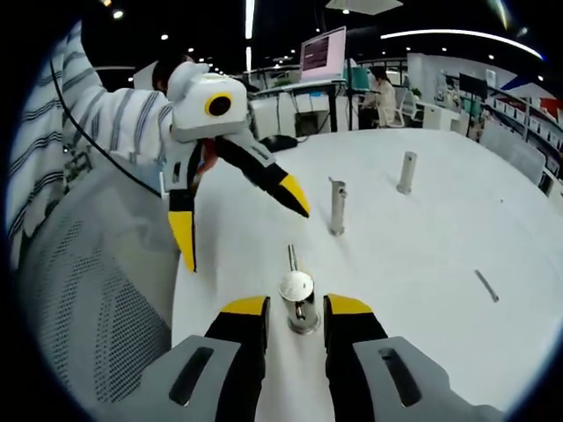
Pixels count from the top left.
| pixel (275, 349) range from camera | 11.7 cm |
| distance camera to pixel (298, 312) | 9.2 cm |
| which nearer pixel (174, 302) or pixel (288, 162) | Pixel (174, 302) |
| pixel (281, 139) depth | 46.0 cm |
